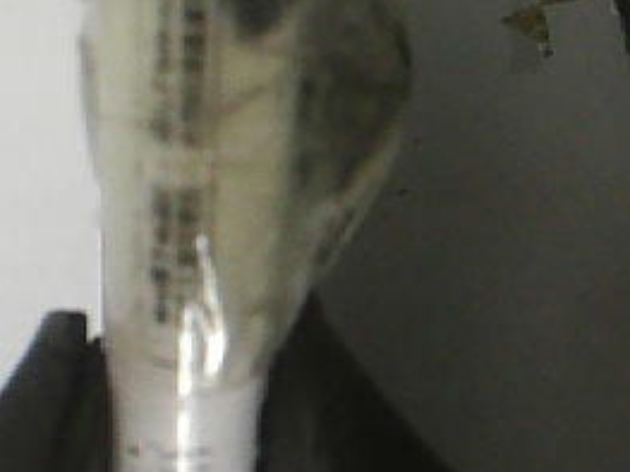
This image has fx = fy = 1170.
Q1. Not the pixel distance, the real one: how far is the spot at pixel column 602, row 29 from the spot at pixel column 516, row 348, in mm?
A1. 263 millimeters.

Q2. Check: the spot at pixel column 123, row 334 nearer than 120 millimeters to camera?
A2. Yes.

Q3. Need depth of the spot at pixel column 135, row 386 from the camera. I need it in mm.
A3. 99 millimeters.

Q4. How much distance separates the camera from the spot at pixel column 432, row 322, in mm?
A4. 988 millimeters.

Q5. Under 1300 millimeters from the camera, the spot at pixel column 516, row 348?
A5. Yes.

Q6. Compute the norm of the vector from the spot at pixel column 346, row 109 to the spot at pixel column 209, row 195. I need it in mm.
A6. 14 millimeters.

